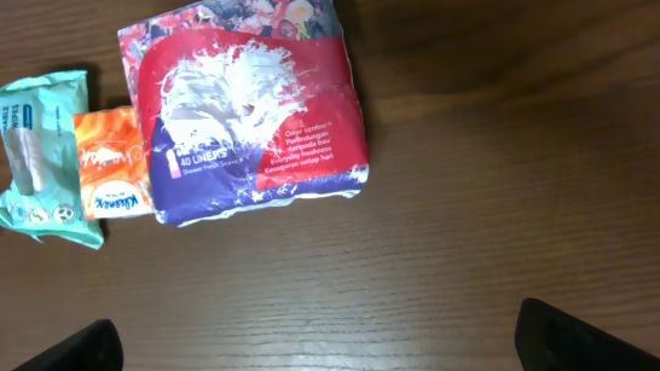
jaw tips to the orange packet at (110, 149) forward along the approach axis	17.5cm
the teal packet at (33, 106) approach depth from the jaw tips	19.1cm
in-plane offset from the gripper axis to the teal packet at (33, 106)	18.5cm left / 2.0cm up
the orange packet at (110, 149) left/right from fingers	13.0cm left
